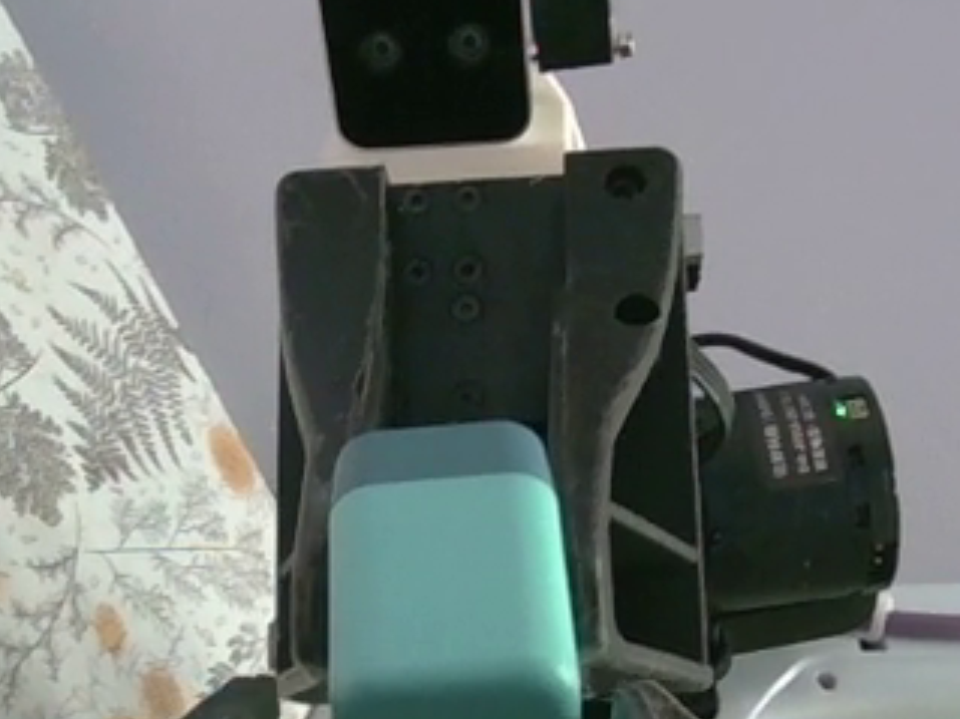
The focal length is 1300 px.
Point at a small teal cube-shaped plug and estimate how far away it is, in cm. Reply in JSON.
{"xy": [461, 672], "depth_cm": 13.3}
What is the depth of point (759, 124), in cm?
66.6
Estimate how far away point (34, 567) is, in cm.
50.1
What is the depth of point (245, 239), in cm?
73.0
